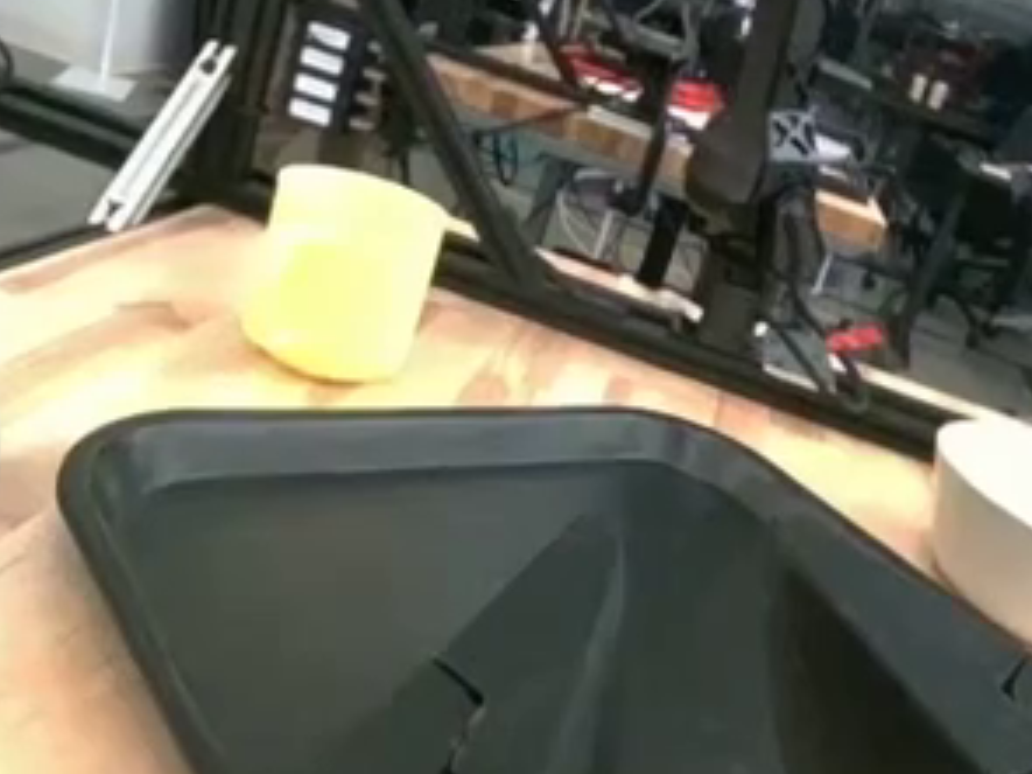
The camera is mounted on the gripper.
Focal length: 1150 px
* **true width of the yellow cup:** 8 cm
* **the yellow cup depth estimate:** 55 cm
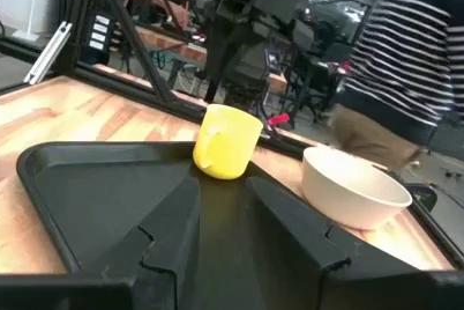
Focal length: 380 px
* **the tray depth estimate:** 8 cm
